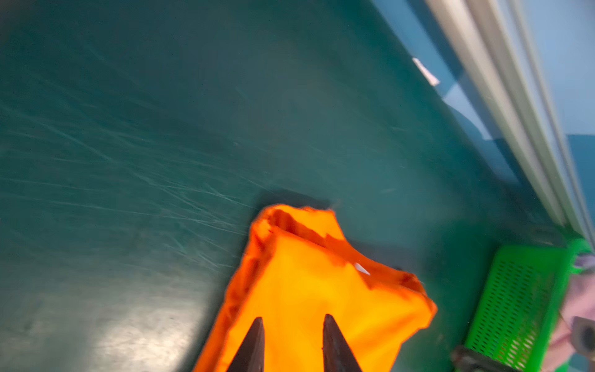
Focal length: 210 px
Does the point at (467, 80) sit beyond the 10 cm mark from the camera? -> Yes
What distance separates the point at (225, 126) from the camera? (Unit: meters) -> 0.154 m or so.
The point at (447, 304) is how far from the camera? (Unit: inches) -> 13.8 in or so.
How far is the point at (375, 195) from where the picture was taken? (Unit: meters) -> That's 0.235 m.
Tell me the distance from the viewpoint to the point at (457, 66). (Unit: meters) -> I'd say 0.231 m.
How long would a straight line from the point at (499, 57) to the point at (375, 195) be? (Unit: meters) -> The distance is about 0.162 m.
